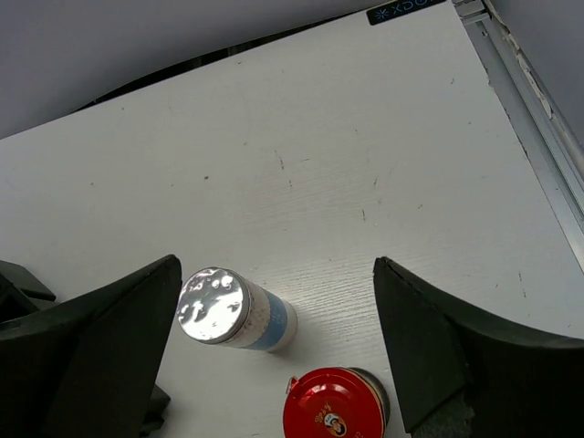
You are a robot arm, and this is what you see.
Query: Along the approach direction, how far is the white-lidded jar past the fingertips? Reply in plain English.
Result: Along the tool axis, the white-lidded jar sits beyond the tool tip by 0.037 m.
Query: Does the white-lidded jar appear on the right-hand side relative to the gripper?
Result: no
Query: Left of the end effector or right of it, where's the red lid? Reply in plain English.
Result: To grasp the red lid, the jaws have to slide right.
